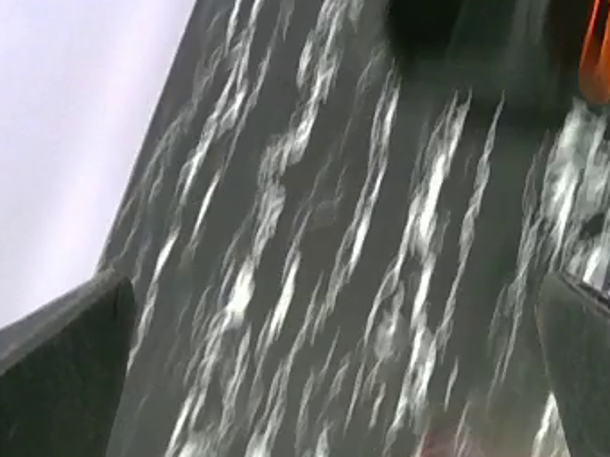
What's the distance between the spot at (386, 215) and the spot at (562, 128) (m)? Round it. Just the number.
Answer:
0.14
Where along the depth axis is the spot at (562, 128), counting from the camera (m)? Round it. Just the number.
Answer:
0.44
Determine the distance from the spot at (375, 373) to the spot at (22, 221). In m, please. Round it. Just the number.
Answer:
0.47
